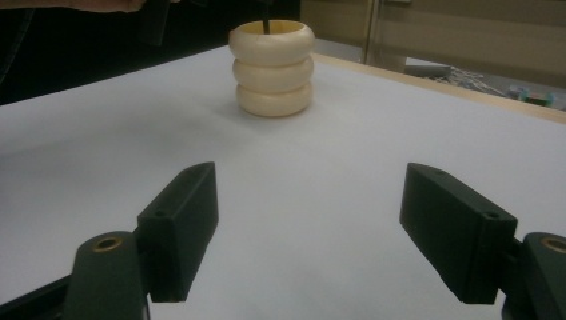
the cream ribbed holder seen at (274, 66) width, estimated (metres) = 0.096
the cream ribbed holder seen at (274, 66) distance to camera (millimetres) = 324
